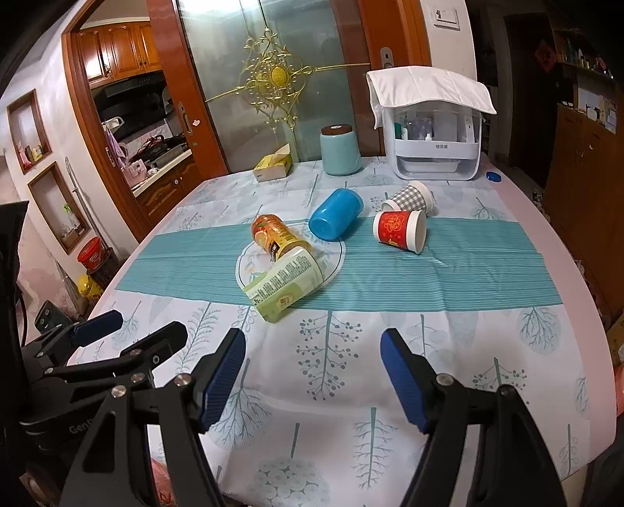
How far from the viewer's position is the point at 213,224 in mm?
575

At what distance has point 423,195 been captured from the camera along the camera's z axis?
39.2 centimetres

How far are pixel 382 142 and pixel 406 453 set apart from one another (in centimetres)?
83.7

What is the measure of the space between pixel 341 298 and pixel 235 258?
23.2cm

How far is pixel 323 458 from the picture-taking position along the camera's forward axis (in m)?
0.190

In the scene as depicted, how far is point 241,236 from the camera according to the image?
1.654 feet

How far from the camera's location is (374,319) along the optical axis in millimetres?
303

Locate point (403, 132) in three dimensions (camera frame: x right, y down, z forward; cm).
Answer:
(21.2, -32.0, 46.8)

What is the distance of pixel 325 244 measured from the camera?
0.429 m

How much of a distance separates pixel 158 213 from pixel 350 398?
1.679 meters

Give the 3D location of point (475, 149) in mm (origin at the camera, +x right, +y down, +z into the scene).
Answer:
(410, -299, 440)

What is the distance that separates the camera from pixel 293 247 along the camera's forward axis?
35.8 cm

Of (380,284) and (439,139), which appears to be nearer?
(380,284)

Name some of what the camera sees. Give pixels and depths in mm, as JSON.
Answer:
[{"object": "grey checked paper cup", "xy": [410, 197], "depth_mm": 394}, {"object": "pale green cup", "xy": [287, 285], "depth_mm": 308}, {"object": "blue cup", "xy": [335, 213], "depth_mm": 407}, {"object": "orange cup", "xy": [277, 236], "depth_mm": 375}, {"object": "red paper cup", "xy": [400, 230], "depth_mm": 345}]

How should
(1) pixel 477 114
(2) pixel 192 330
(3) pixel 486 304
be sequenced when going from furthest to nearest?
(1) pixel 477 114
(2) pixel 192 330
(3) pixel 486 304

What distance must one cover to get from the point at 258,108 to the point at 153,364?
858 mm

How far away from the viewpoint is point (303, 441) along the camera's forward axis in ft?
0.681

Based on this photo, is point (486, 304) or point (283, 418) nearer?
point (283, 418)
